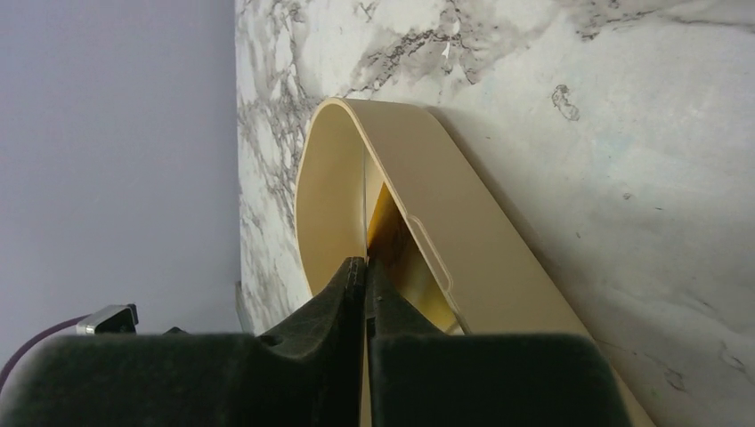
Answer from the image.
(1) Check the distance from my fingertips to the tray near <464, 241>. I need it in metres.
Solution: 0.049 metres
